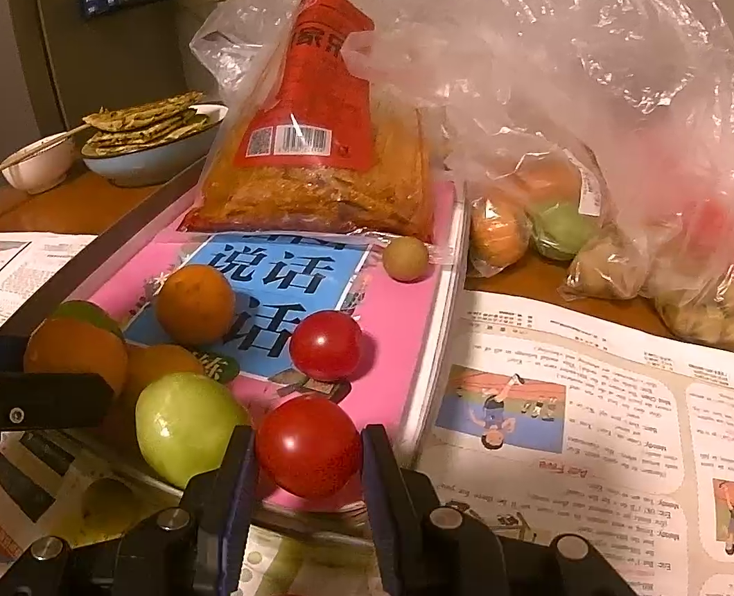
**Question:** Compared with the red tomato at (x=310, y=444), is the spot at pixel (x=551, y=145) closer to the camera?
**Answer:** nope

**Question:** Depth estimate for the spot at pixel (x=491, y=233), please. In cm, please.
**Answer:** 25.8 centimeters

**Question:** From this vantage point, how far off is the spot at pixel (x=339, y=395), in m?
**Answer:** 0.184 meters

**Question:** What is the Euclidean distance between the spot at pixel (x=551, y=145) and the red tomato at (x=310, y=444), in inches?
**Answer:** 8.9 inches

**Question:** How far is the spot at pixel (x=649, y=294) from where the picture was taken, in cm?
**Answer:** 23.9 centimeters

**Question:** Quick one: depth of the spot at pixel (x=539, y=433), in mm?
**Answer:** 178 millimeters

